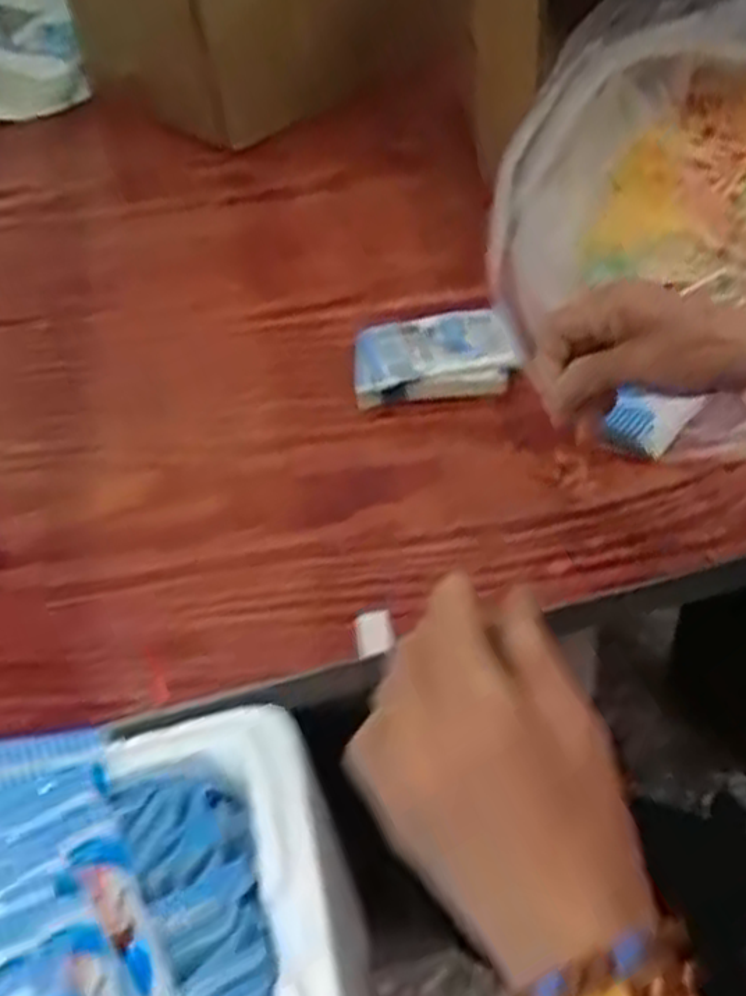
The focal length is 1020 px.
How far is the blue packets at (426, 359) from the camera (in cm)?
71.9
